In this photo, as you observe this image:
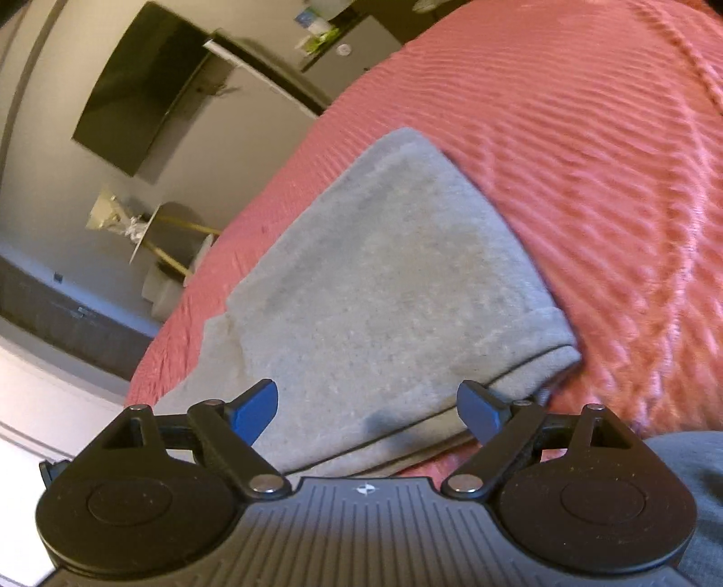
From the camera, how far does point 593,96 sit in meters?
0.201

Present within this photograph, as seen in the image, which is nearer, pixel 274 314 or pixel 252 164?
pixel 274 314

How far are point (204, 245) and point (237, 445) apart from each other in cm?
244.2

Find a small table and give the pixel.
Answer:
(149, 235)

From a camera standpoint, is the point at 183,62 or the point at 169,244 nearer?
the point at 183,62

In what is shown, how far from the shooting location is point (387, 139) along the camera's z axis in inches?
11.44

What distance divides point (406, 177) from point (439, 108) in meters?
0.169

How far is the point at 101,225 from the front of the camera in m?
1.719

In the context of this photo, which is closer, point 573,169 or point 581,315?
point 581,315

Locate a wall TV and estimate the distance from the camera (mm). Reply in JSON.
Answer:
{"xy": [136, 90], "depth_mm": 1384}

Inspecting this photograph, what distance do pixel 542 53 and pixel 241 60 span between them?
163.4 centimetres

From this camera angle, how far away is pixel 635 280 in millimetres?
142

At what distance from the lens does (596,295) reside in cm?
16.1

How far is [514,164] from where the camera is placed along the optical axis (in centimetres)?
24.5

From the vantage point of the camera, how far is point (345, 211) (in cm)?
30.5

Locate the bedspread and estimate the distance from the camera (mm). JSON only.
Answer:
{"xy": [588, 158], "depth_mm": 193}

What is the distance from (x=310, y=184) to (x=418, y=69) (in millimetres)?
266

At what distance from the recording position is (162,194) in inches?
78.58

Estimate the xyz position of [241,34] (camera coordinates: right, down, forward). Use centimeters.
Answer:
(-68.3, -153.0, 130.8)

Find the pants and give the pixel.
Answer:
[389,289]

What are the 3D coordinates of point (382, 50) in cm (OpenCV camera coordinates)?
(8.2, -120.2, 122.2)
